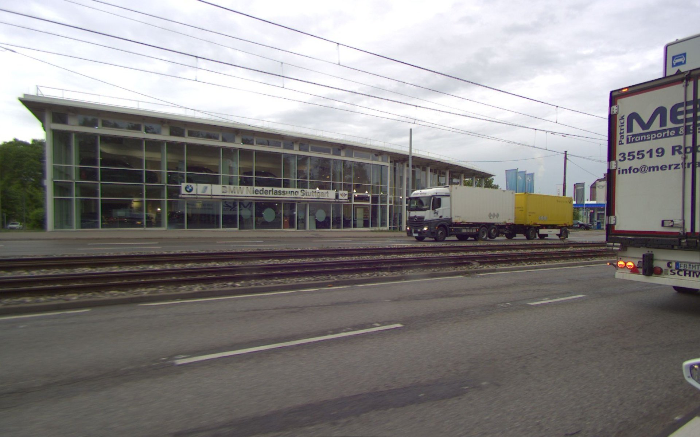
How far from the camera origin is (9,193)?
189 feet

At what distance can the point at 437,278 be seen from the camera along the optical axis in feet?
30.3

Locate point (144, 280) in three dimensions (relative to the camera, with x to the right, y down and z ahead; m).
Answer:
(-4.31, 1.19, 7.41)

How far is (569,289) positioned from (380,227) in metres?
27.8

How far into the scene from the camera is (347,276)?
8.65 m

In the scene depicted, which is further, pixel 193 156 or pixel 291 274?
pixel 193 156

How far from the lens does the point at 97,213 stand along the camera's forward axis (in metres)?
23.8

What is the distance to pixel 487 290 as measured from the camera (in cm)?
763

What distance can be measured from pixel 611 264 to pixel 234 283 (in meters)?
7.18

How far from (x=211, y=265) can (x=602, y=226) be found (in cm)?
868

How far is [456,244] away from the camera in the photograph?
58.5 feet

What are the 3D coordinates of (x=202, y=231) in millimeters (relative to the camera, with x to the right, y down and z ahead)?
(-10141, 648, 24181)

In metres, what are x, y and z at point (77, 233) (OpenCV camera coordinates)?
(-15.32, 0.65, 19.99)

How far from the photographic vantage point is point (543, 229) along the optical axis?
3274 centimetres

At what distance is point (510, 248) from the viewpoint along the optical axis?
56.9 feet

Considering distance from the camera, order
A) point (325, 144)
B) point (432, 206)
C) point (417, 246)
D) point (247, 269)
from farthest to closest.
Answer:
point (325, 144) > point (432, 206) > point (417, 246) > point (247, 269)

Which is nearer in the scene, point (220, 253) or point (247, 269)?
point (247, 269)

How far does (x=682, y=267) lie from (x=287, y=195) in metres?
27.8

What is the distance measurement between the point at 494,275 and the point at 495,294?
261 cm

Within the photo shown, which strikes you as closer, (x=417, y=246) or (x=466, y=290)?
(x=466, y=290)

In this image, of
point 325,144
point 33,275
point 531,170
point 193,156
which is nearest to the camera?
point 33,275

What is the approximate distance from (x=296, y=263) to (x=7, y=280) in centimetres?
610

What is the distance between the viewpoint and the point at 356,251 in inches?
559
